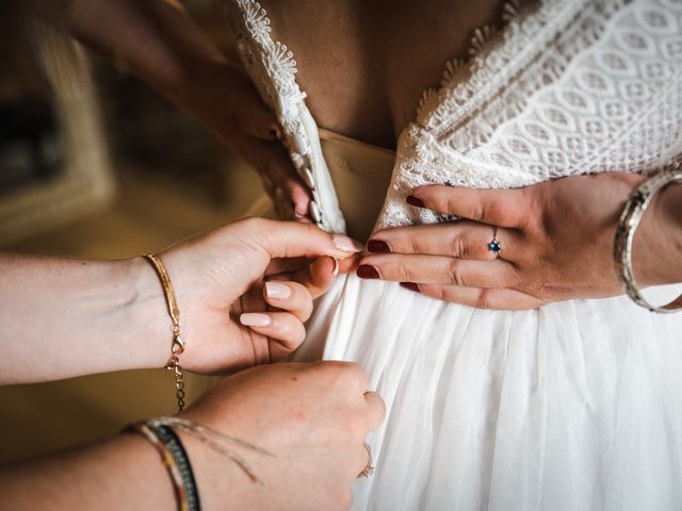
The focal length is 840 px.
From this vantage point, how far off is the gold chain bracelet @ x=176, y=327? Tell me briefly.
Along the camera's viewing axis, the gold chain bracelet @ x=176, y=327 is 0.443 metres out.
